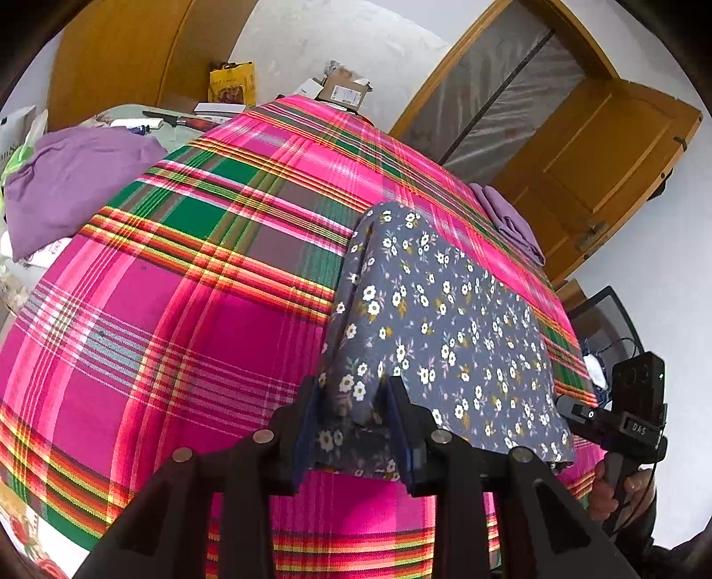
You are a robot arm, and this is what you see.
What's the depth of the spot at (138, 415) in this frame? I need it in cm. Reply in plain English.
Estimated at 8 cm.
Depth of the spot at (388, 289) from the viewer? I need it in cm. Reply in plain English.
I'd estimate 15 cm.
The spot at (459, 473) or the spot at (519, 321): which one is nearer the camera? Reply in plain English.
I'd say the spot at (459, 473).
Say the depth of the spot at (337, 446). I need it in cm. Reply in plain English.
Approximately 11 cm.
What's the straight distance from the spot at (138, 415) over to the spot at (337, 446)? I need it in cm. Reply in plain English.
The distance is about 9 cm.
between the spot at (545, 286) and the spot at (299, 365) which is further from camera
Reply in plain English.
The spot at (545, 286) sits farther back.
Next, the distance between the spot at (299, 365) and the spot at (545, 286). I need it in cm. Reply in plain English.
It's about 62 cm.
